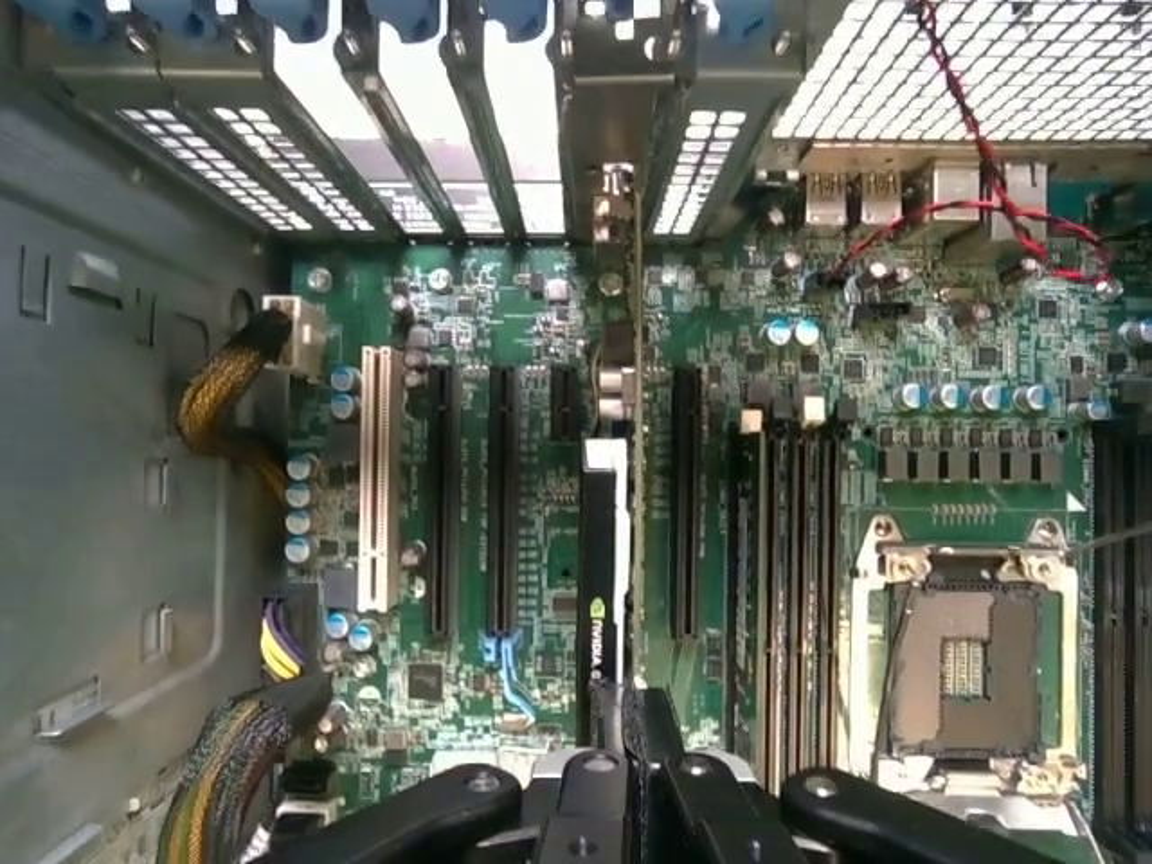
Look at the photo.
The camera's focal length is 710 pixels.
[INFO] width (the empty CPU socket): 4.6 cm
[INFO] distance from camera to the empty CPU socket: 23.6 cm
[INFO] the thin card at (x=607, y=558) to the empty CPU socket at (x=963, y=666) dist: 14.9 cm
